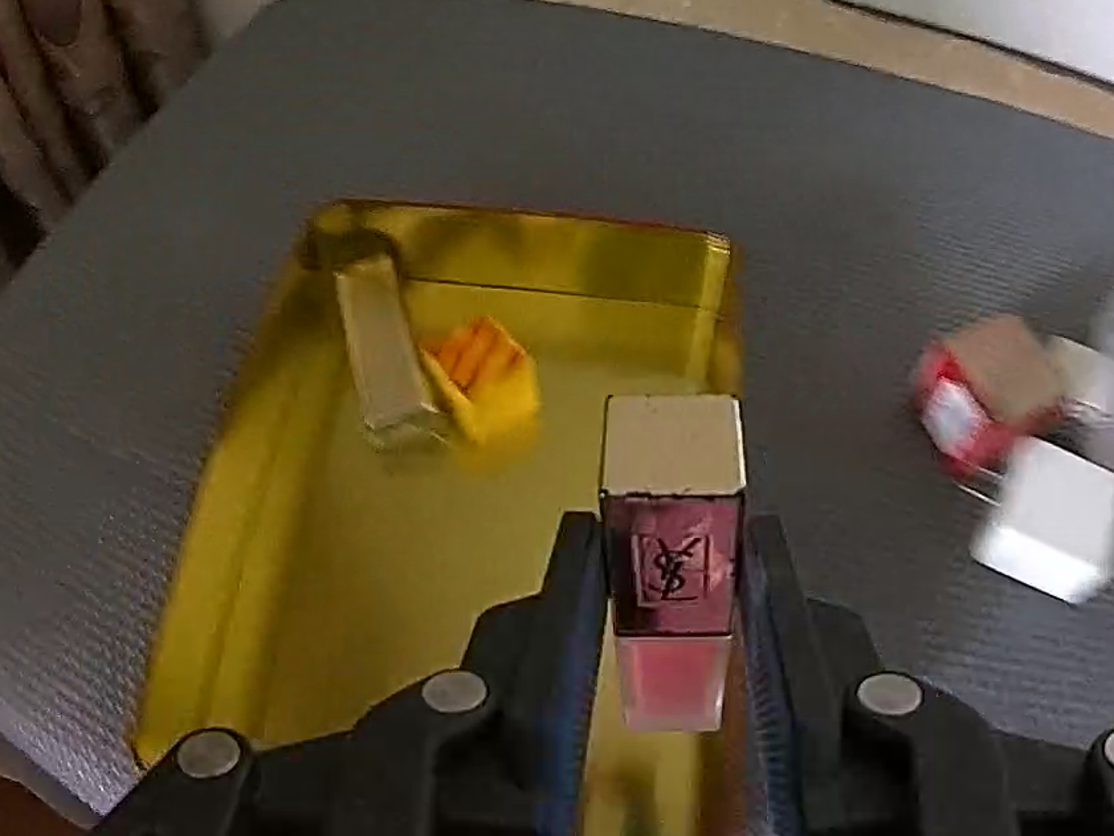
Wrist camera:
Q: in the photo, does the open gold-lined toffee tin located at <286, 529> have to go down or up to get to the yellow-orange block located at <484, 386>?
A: up
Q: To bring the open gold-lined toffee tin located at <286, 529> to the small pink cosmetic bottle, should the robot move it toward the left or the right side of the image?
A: right
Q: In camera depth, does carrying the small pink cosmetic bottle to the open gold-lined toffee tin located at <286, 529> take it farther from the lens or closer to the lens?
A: farther
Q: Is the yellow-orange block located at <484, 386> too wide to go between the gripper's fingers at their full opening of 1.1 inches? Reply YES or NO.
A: YES
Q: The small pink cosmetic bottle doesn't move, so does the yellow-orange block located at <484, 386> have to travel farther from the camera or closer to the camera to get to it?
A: closer
